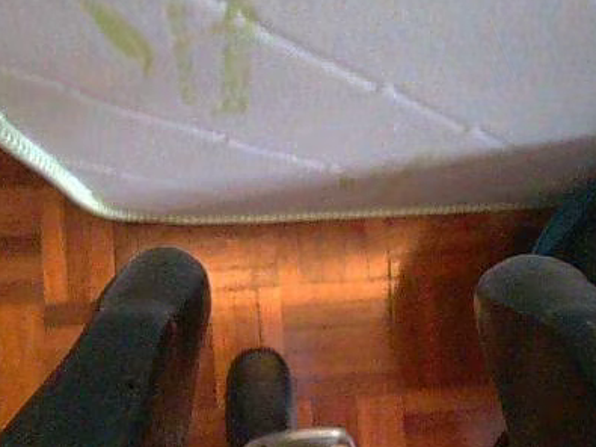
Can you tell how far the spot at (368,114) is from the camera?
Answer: Depth: 34.1 cm.
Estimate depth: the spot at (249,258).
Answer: Maybe 65.4 cm.
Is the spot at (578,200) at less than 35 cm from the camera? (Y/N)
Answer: N
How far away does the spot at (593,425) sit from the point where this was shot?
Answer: The camera is 6.7 cm from the spot at (593,425).
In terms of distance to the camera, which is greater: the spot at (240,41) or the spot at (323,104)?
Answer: The spot at (323,104) lies farther out.
